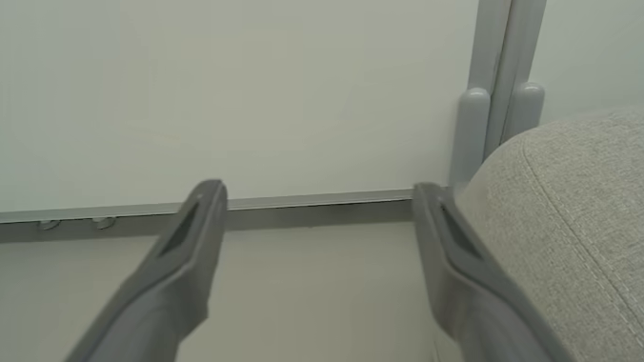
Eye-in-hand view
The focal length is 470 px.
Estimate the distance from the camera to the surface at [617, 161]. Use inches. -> Roughly 11.2 in
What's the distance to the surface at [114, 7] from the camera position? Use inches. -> Roughly 20.2 in
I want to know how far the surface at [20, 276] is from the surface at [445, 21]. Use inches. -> Roughly 27.5 in
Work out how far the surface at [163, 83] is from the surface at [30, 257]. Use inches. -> Roughly 15.1 in
